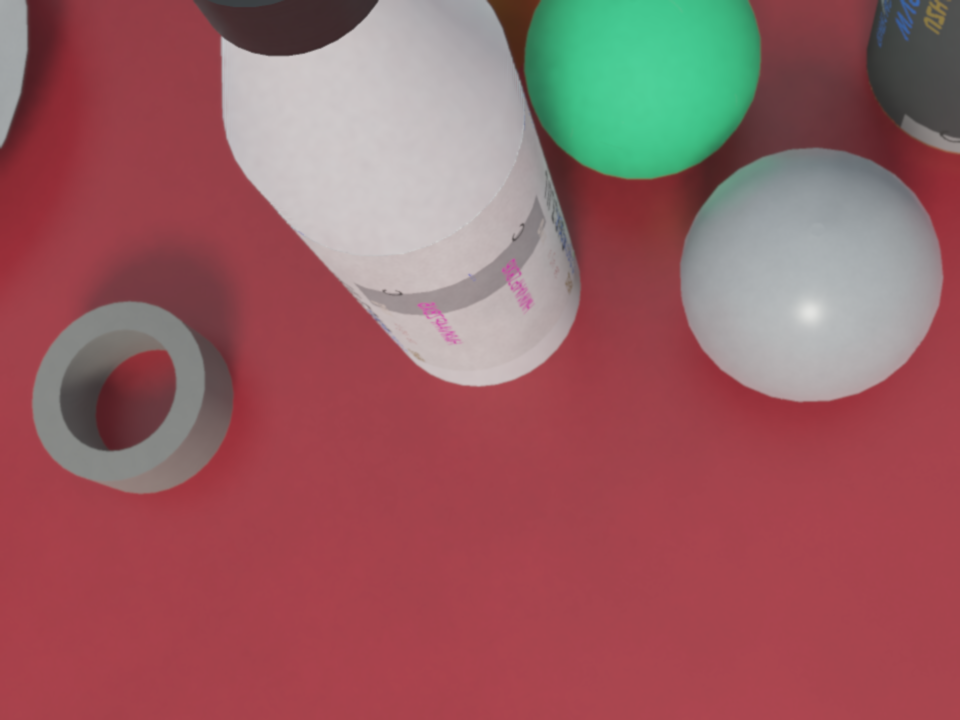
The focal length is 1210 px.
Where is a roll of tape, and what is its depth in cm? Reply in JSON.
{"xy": [85, 377], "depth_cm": 32.0}
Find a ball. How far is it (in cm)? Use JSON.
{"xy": [642, 79], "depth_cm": 26.7}
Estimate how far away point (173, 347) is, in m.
0.307
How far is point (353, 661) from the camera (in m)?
0.296
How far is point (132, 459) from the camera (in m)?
0.301
